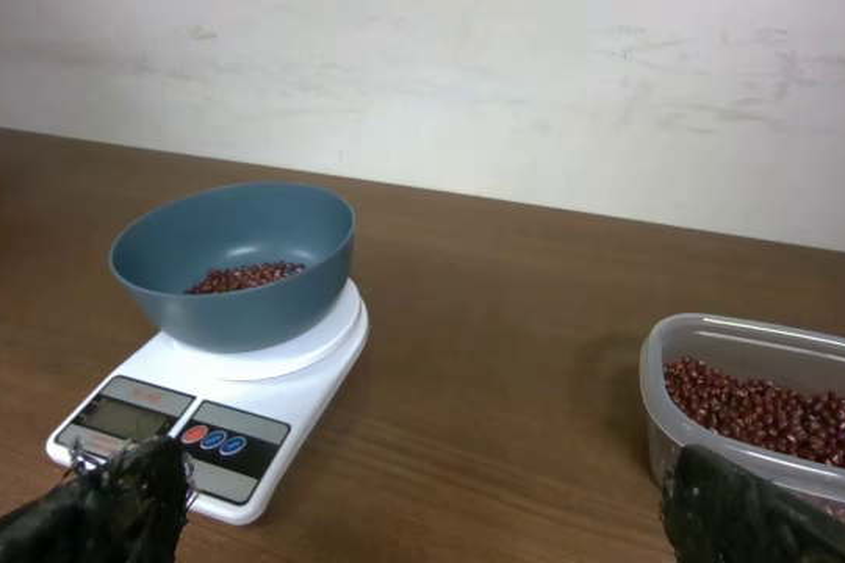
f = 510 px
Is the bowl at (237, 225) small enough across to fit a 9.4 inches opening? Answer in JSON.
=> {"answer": true}
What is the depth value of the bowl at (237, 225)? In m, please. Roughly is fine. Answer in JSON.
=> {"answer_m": 0.44}
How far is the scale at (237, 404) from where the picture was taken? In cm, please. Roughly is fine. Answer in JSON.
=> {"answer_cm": 34}
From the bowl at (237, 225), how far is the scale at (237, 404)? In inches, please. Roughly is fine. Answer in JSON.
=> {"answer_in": 7}
